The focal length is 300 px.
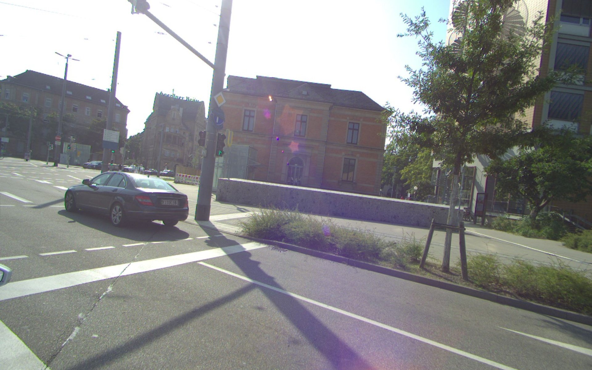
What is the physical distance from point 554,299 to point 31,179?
24565mm

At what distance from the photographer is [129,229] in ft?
25.7

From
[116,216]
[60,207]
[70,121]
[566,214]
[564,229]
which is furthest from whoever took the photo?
[70,121]

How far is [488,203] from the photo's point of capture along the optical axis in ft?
94.4

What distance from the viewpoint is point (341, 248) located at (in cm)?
764

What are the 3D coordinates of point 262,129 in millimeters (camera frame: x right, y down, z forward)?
(-4114, -7117, 35559)

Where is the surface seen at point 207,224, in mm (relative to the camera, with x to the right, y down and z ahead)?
(-3083, 1031, 10442)

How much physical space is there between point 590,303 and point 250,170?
24.5 meters

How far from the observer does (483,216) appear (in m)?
24.2

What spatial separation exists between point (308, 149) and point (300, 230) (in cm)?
2670

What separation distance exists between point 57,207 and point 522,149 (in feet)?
45.0

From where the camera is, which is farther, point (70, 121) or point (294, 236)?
point (70, 121)

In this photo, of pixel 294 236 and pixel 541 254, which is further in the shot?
pixel 541 254

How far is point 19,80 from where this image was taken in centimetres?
6806

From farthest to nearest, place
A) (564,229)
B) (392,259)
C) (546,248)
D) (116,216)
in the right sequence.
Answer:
(564,229) → (546,248) → (116,216) → (392,259)

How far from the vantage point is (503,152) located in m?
6.70

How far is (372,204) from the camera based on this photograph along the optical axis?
1740cm

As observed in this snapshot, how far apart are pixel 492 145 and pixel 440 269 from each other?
2935mm

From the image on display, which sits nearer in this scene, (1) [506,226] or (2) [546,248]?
(2) [546,248]

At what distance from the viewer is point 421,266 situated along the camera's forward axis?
7037 mm

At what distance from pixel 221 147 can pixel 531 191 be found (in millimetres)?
22635

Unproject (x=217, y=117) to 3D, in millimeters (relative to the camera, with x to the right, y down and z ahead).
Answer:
(-2911, -2649, 11043)

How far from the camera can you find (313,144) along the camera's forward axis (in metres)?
34.7
